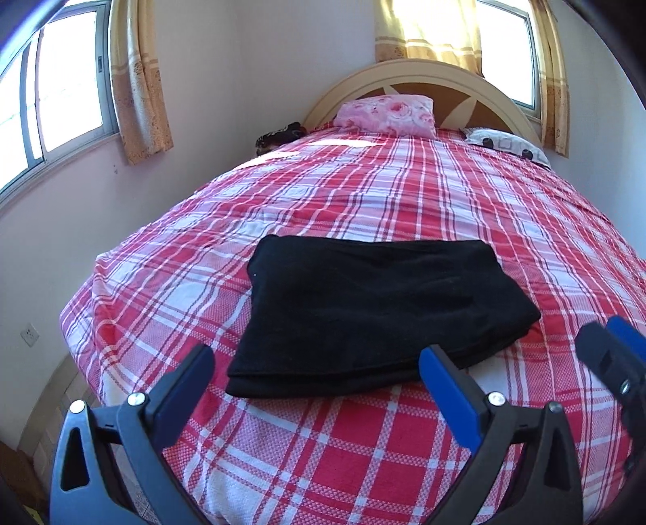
Operator: How far away from the viewer does the black pants seen at x=375, y=311 sit? No need to be exact. Spell it out.
Robot: Twenty centimetres
Operator: What is the range offset of the pink floral pillow seen at x=384, y=115 behind the surface at x=229, y=318? No need to be exact. Spell it out.
Robot: Eighty centimetres
Operator: Camera-to-wide bed seen at x=363, y=194 range? No need to be exact. Spell it out.
Robot: Forty-five centimetres
Operator: Guess how far the surface at x=189, y=271 is from the lens. No need to be exact. Spell it out.
Robot: Thirty centimetres
Operator: Would the surface at x=203, y=216 be more than 70 centimetres from the camera in this shot?
Robot: No
Operator: Is the surface at x=126, y=295 at less than 20 centimetres from the camera?
Robot: No
